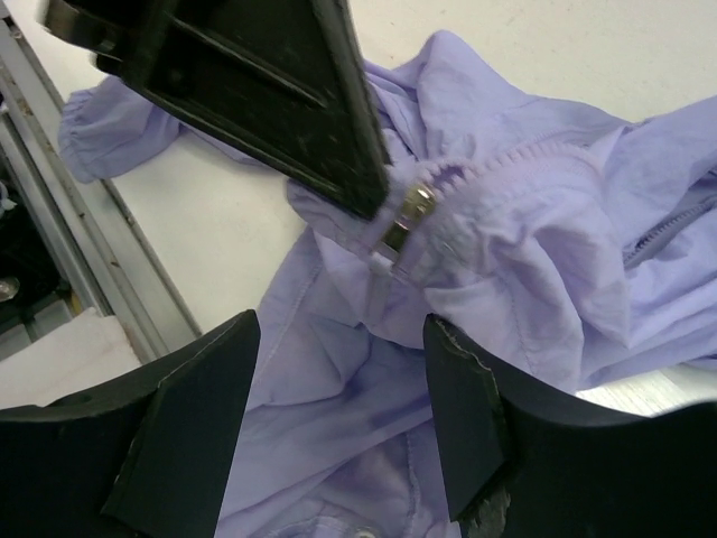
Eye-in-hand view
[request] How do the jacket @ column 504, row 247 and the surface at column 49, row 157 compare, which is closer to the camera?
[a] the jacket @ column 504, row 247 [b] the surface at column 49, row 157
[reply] [a] the jacket @ column 504, row 247
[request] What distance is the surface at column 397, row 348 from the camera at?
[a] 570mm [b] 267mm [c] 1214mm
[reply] [b] 267mm
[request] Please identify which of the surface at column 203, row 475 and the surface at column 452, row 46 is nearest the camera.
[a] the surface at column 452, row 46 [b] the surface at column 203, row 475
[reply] [b] the surface at column 203, row 475
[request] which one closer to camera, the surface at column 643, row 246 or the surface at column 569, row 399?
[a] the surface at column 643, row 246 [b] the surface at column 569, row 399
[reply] [b] the surface at column 569, row 399
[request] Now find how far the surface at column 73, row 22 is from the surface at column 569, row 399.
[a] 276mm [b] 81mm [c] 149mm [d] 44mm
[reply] [c] 149mm
